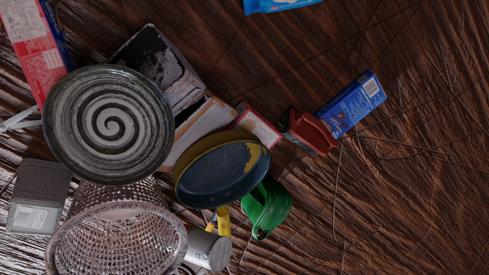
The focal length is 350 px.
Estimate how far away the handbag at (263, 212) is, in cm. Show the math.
Edges: (251, 231), (291, 197)
Physical size ~ 12.1 cm
Size in pixels = sqrt((291 - 251)**2 + (231 - 197)**2) = 52 px
Depth = focal length * physical size / size in pixels = 350 * 12.1 / 52 = 81.4 cm
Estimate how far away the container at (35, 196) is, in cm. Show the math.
Edges: (48, 161), (30, 233)
Physical size ~ 13.5 cm
Size in pixels = sqrt((48 - 30)**2 + (233 - 161)**2) = 74 px
Depth = focal length * physical size / size in pixels = 350 * 13.5 / 74 = 63.9 cm
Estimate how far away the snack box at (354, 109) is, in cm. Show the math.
Edges: (325, 126), (379, 81)
Physical size ~ 15.9 cm
Size in pixels = sqrt((379 - 325)**2 + (126 - 81)**2) = 70 px
Depth = focal length * physical size / size in pixels = 350 * 15.9 / 70 = 79.5 cm
